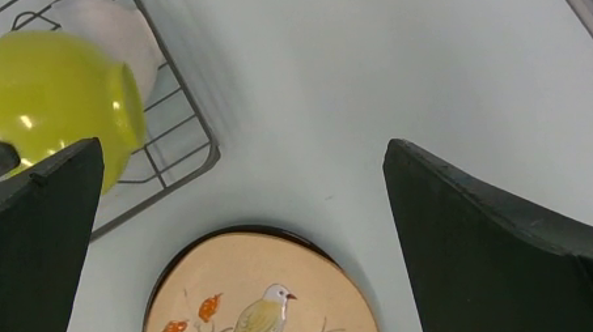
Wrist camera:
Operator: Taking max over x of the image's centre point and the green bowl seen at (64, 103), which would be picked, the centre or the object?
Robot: the centre
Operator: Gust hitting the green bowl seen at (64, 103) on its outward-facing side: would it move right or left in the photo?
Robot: right
